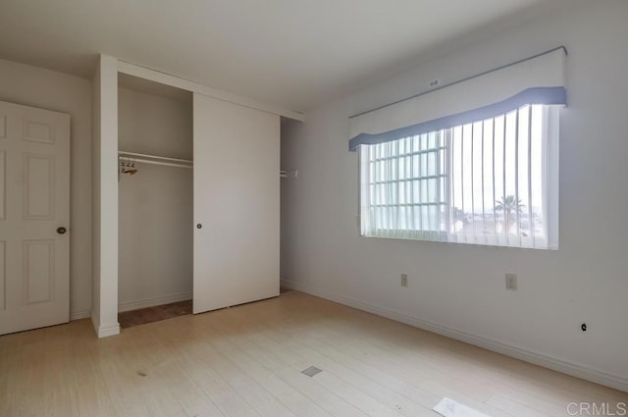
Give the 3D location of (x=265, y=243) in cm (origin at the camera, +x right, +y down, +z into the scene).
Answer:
(-66, 48, 403)

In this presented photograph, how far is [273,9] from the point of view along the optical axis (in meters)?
2.15

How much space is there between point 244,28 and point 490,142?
2.20 metres

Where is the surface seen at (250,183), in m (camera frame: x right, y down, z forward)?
(-0.83, -0.32, 3.89)

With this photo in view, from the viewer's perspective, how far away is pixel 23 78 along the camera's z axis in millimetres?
2963

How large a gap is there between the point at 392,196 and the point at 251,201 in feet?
5.94

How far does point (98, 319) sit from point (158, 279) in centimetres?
95

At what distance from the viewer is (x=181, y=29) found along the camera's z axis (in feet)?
7.85

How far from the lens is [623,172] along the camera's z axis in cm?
191

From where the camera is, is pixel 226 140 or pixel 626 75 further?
pixel 226 140

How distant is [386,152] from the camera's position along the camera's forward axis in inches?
128

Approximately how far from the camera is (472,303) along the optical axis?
2.57 m

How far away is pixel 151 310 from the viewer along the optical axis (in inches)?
138

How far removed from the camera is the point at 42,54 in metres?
2.77

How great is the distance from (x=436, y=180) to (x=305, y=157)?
207 cm

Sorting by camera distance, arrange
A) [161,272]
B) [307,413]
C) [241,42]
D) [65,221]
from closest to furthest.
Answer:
[307,413] < [241,42] < [65,221] < [161,272]

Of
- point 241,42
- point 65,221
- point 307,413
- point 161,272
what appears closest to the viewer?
point 307,413

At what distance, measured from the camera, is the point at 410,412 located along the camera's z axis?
1.68 meters

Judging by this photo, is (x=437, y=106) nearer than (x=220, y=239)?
Yes

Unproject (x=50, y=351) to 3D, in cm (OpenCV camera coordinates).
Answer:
(-215, 117, 242)

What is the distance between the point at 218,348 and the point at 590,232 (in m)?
2.91

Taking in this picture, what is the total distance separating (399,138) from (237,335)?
8.23 ft

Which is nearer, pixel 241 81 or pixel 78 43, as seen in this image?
pixel 78 43
